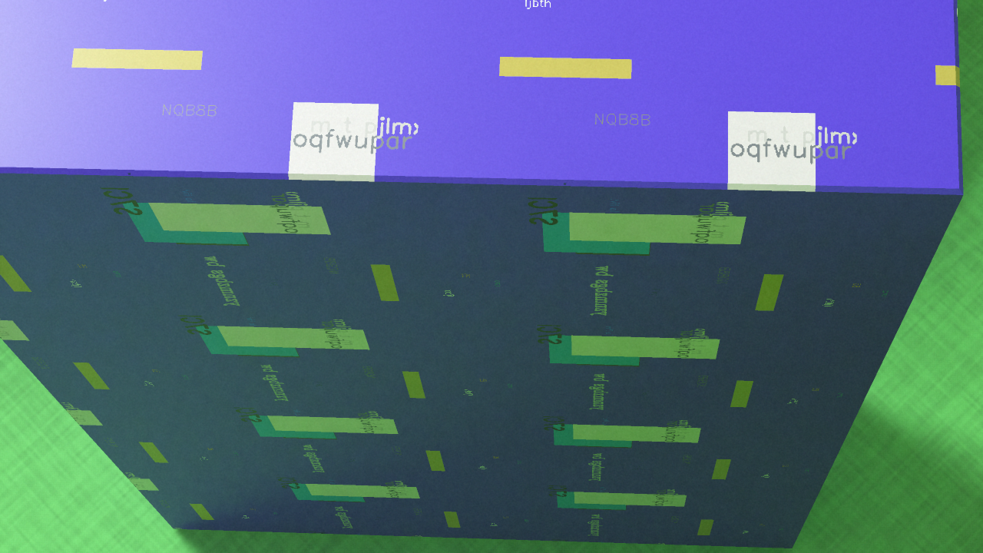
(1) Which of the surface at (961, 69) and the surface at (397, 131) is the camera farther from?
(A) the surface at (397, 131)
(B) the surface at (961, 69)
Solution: B
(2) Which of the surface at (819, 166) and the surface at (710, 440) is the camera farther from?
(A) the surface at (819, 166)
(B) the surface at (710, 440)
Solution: B
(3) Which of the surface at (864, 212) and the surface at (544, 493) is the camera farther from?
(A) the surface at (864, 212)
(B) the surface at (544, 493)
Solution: B
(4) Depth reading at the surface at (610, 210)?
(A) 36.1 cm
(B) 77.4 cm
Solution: A
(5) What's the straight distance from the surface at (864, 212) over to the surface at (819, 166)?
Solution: 1.4 cm
